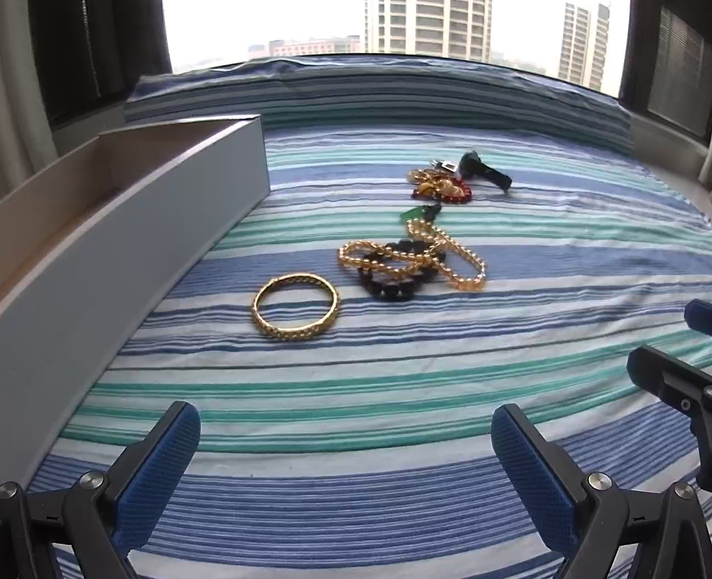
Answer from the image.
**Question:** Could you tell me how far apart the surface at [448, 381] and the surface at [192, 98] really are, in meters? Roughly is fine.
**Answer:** About 0.66 meters.

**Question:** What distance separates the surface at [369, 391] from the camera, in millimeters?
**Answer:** The depth is 201 millimeters.

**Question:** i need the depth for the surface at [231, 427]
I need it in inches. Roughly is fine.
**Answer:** It's roughly 7 inches from the lens.

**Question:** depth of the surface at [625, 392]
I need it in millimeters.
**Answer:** Roughly 189 millimeters from the viewpoint.

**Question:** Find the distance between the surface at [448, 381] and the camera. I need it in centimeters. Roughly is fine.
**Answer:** Approximately 21 centimeters.

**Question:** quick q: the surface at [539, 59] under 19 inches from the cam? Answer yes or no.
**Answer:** No

